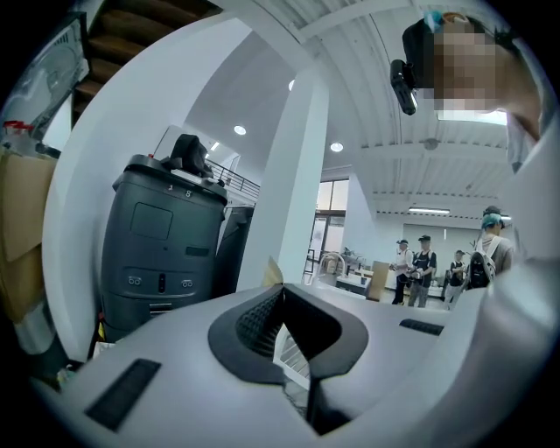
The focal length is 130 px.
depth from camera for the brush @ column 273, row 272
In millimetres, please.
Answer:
119
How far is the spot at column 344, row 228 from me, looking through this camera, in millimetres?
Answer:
5381
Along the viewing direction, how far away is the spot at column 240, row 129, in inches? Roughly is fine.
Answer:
189
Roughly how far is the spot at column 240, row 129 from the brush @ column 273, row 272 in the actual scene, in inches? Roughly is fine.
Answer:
247
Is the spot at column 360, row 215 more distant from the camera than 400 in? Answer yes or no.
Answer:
No
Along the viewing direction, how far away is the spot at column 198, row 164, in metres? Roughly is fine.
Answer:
0.58
